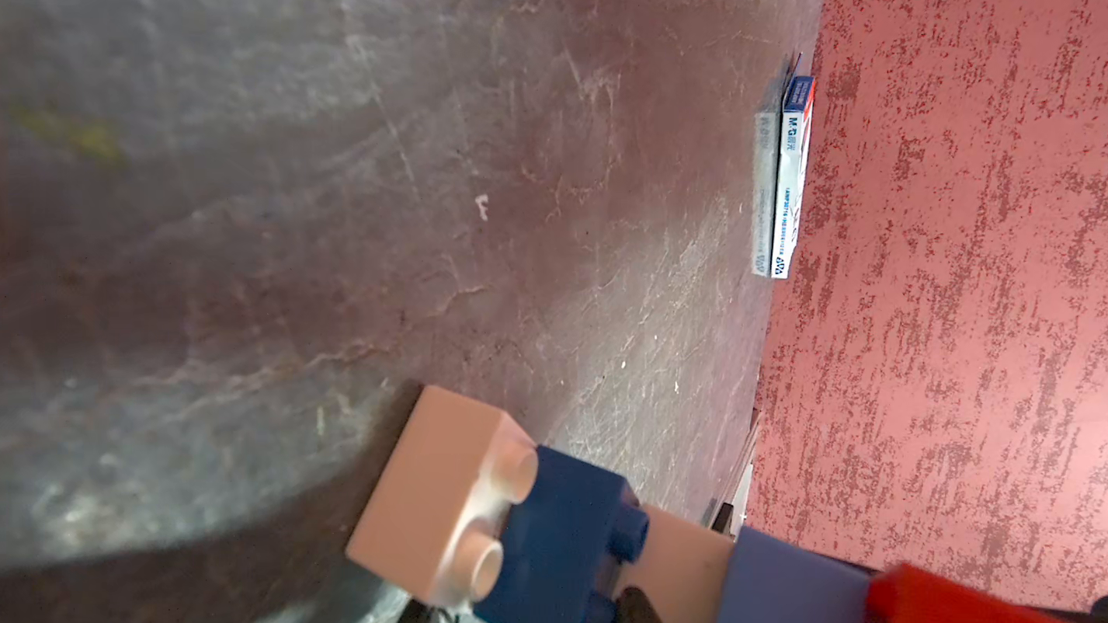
A gripper closing on the white end brick at column 430, row 502 needs an opening of about 0.9 inches.
